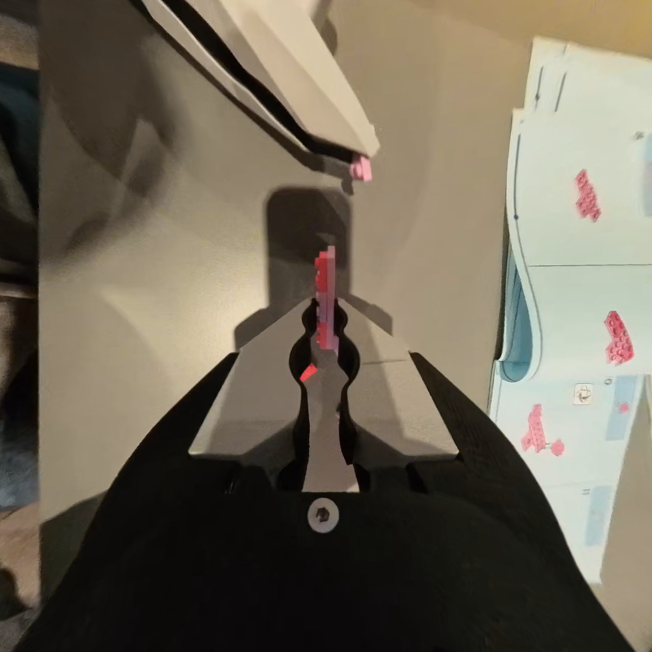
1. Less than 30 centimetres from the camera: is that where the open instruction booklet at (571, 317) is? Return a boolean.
True
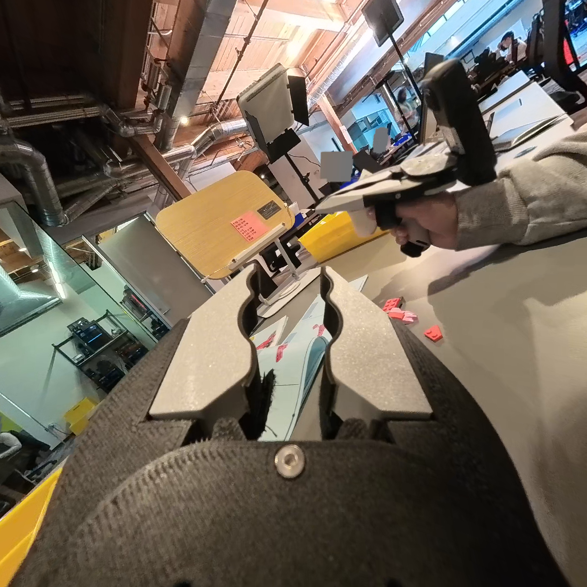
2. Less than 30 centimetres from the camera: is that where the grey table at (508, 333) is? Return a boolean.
True
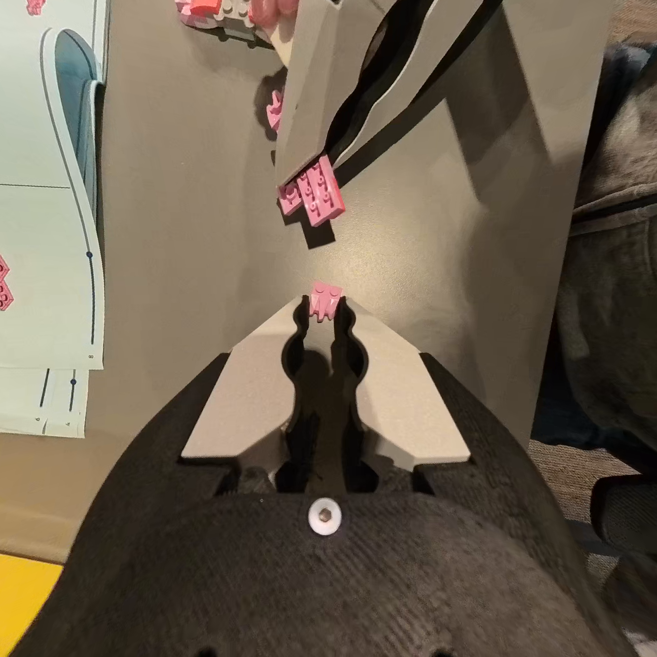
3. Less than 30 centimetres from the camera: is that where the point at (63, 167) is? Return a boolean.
True
